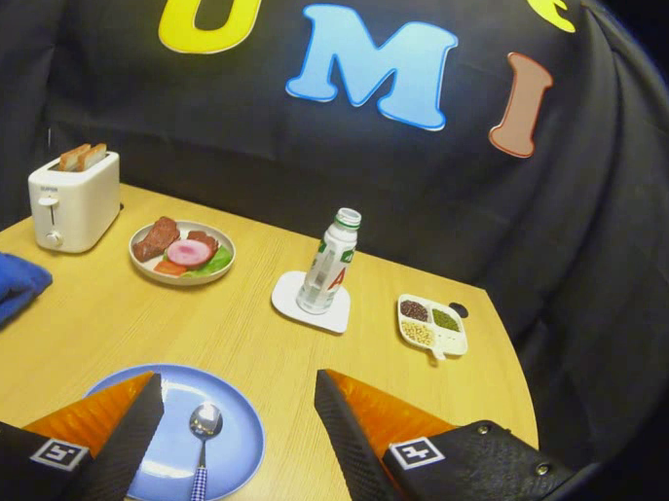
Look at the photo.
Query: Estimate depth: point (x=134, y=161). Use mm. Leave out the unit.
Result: 607
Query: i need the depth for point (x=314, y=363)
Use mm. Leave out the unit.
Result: 401
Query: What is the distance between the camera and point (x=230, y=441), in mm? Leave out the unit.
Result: 257
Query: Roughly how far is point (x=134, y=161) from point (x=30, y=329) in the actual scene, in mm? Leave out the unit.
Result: 517
